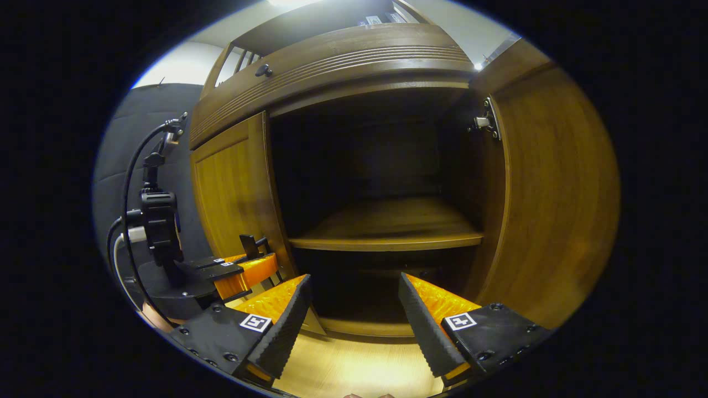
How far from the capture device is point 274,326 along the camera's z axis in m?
0.065

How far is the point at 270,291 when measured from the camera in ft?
0.356

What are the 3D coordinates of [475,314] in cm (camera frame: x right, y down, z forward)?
(6.5, 6.8, 6.0)

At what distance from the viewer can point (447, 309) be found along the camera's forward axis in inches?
3.13

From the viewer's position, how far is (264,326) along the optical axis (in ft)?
0.193

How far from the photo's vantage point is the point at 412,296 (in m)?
0.107

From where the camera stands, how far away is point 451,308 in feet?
0.261

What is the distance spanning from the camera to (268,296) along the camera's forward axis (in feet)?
0.328

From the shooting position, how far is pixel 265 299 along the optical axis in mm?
95

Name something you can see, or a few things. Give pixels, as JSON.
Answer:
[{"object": "wooden shelf", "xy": [387, 232]}]
